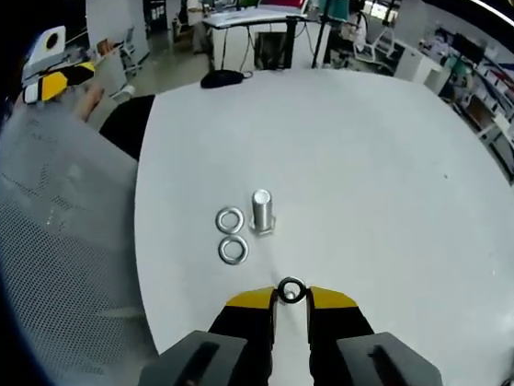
Can you tell whether the small steel washer at [226, 211] is broader than 2 centimetres?
Answer: yes
Need depth of the small steel washer at [226, 211] from the camera. No need to be exact. Tell me briefly.
Answer: 24 centimetres, roughly.
